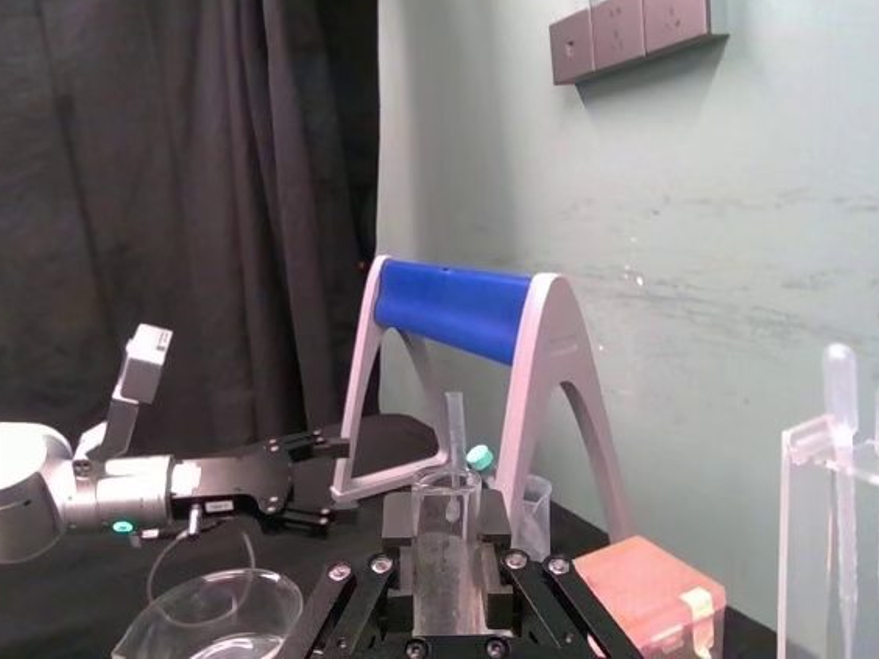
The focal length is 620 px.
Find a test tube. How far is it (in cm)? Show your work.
Pixel: (448, 584)
Edge pixels: (414, 551), (476, 550)
Size in the image = sqrt((476 - 414)^2 + (551 - 550)^2) = 62 px
Physical size: about 1.5 cm
Distance from the camera = focal length * physical size / size in the image = 620 * 1.5 / 62 = 15.0 cm
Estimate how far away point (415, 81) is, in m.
1.324
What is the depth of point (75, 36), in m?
1.171
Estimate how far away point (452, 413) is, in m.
0.642
